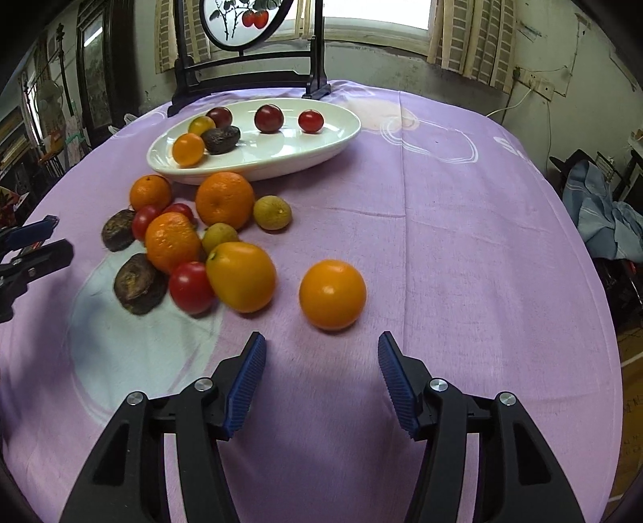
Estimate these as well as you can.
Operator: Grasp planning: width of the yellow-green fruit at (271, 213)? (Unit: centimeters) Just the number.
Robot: 2.7
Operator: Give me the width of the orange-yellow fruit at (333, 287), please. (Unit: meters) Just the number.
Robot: 0.034
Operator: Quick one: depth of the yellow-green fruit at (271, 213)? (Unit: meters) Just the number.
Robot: 0.166
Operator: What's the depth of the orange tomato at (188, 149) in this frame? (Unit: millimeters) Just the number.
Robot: 201
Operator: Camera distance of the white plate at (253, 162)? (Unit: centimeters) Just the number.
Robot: 16.8
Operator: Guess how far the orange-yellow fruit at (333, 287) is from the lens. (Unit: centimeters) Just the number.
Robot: 11.8
